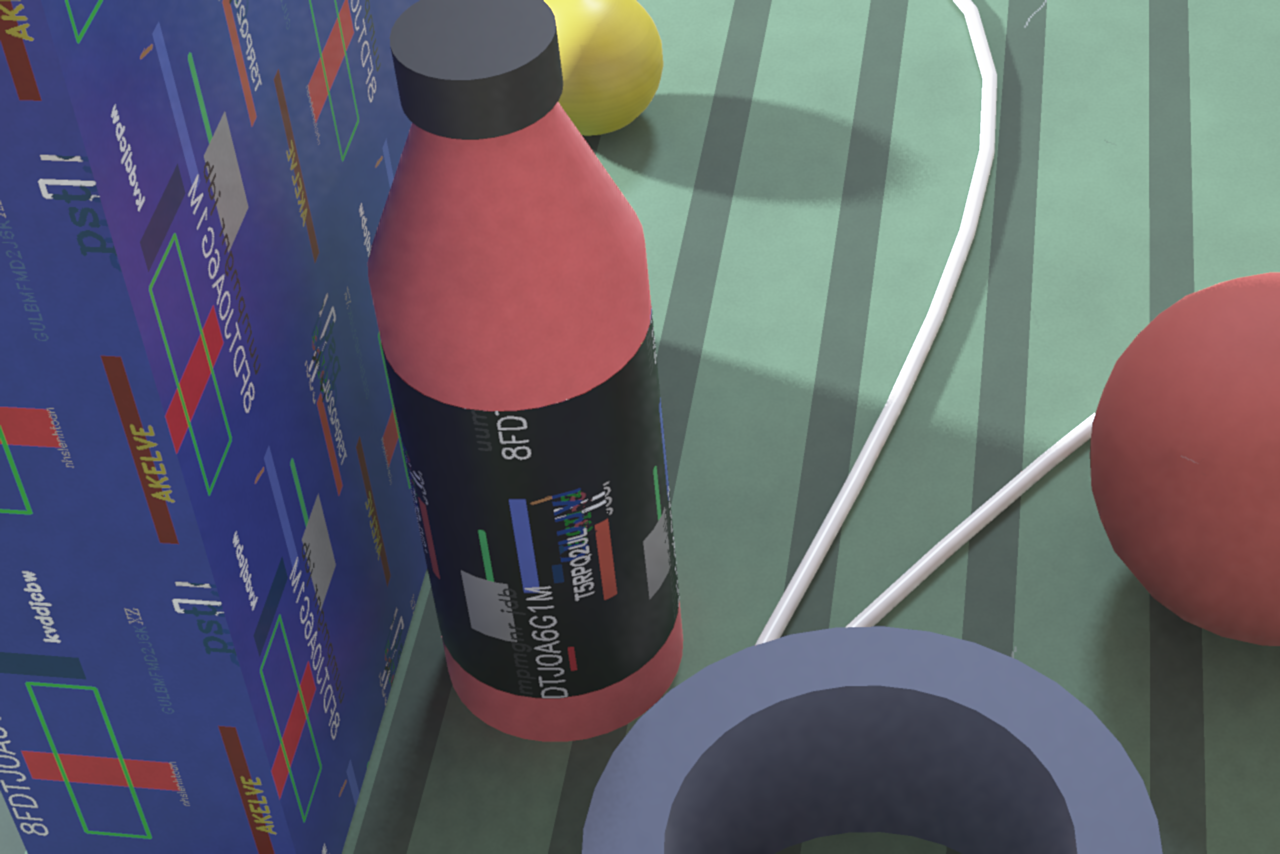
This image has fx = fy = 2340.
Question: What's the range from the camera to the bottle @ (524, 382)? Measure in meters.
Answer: That's 0.442 m.

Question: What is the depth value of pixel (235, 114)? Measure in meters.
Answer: That's 0.408 m.

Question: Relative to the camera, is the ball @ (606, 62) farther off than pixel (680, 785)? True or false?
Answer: true

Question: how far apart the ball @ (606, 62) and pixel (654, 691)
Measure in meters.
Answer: It's about 0.203 m.

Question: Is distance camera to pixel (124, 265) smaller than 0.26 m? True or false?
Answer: false

